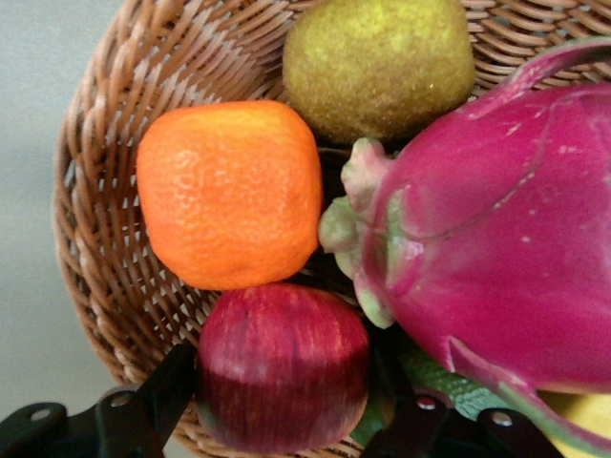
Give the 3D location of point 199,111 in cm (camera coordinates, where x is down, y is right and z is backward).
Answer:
(-4.0, -3.5, -11.9)

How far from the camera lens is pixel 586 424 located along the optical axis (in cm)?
15.1

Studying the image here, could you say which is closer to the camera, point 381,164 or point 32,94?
point 381,164

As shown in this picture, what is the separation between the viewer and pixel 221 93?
0.16m

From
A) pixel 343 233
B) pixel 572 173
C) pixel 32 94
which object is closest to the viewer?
pixel 572 173

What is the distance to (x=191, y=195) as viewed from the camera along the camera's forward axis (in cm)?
11.5

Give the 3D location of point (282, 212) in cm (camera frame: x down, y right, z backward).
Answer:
(-0.7, -0.9, -12.1)

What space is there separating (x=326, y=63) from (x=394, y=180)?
45 millimetres

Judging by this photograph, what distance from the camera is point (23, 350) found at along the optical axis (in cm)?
23.2

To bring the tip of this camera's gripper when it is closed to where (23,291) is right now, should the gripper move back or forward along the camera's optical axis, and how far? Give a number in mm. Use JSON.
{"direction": "forward", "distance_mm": 58}

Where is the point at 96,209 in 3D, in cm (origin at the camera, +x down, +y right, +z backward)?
(-0.9, -8.1, -14.1)

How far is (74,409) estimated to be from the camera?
0.787 feet

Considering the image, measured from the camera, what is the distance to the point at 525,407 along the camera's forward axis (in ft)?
0.34

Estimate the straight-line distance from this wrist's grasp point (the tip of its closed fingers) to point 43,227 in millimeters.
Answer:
164

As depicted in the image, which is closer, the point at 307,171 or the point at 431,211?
the point at 431,211

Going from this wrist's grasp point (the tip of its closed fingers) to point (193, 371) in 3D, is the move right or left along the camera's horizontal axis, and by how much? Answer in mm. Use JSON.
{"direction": "left", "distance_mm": 37}

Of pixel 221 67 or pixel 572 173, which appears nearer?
pixel 572 173

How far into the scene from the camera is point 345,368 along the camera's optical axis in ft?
0.43

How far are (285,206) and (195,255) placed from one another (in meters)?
0.03

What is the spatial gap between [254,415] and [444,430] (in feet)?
0.20

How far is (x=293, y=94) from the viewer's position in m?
0.13

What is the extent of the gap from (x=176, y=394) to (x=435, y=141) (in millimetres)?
122

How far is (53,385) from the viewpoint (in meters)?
0.24

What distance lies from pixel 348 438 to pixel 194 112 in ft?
0.54

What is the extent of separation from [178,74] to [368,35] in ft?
0.23

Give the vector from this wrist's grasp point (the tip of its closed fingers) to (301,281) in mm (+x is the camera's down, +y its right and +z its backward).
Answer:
(-40, 7, -8)

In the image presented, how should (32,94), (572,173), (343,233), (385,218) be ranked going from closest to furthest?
(572,173), (385,218), (343,233), (32,94)
